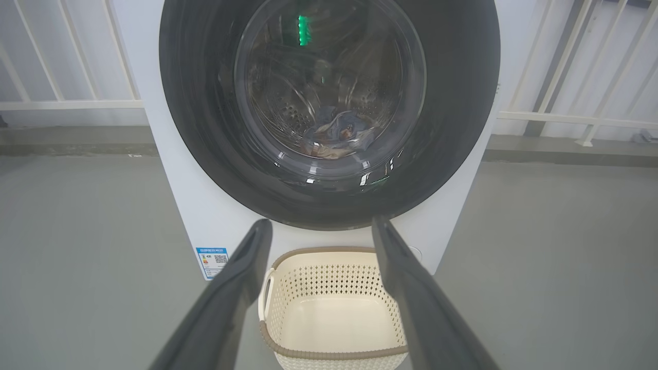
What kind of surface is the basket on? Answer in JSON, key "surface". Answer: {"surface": "smooth grey floor"}
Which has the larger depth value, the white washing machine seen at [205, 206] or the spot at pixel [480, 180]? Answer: spot at pixel [480, 180]
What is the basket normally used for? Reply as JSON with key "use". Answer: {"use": "holding or carrying laundry"}
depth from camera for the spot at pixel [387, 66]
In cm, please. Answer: 39.6
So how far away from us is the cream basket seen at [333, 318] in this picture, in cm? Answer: 55.1
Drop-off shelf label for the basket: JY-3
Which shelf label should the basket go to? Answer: The basket should go to the shelf labelled JY-3.
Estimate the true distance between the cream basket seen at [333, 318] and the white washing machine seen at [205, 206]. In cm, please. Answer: 36.2
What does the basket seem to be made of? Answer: Plastic
